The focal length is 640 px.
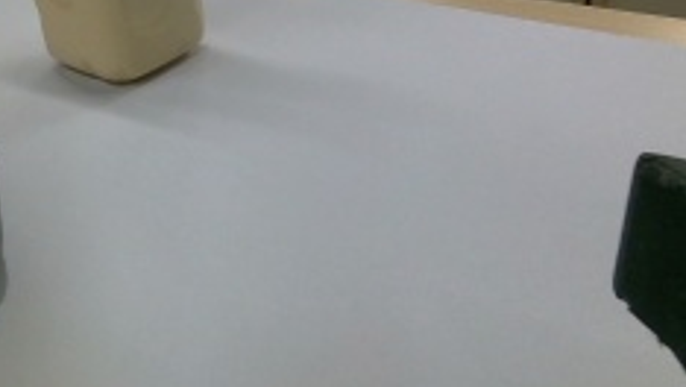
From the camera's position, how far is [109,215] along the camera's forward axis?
26.1 centimetres

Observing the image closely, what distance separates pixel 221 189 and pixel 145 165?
0.043 m

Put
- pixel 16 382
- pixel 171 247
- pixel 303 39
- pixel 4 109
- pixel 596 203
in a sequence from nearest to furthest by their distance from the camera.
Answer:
pixel 16 382
pixel 171 247
pixel 596 203
pixel 4 109
pixel 303 39

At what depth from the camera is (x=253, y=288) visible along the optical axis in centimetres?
23.2

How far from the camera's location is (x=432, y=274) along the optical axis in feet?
0.791

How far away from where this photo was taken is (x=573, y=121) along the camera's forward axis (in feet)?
1.082

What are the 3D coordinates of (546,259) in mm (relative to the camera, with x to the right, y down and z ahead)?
(73, 23, 249)

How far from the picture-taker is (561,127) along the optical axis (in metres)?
0.324

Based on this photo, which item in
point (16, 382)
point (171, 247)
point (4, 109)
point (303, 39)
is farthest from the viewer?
point (303, 39)

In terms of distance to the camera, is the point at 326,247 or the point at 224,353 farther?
the point at 326,247

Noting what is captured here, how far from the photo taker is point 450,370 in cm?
20.8

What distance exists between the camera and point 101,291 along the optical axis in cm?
22.7

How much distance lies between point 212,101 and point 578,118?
0.615ft

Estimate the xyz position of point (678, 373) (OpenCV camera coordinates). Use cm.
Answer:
(9.8, 5.3, 21.1)

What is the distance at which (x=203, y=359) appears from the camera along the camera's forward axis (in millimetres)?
206

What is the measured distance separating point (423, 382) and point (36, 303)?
13.6cm

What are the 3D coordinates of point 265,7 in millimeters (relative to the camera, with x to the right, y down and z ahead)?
(-57, -137, 455)

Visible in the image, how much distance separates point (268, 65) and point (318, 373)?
21.9 cm

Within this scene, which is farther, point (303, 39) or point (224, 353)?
point (303, 39)

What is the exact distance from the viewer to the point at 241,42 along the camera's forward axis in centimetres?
40.4

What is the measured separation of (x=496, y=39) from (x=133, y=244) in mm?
266

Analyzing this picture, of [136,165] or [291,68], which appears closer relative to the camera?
[136,165]
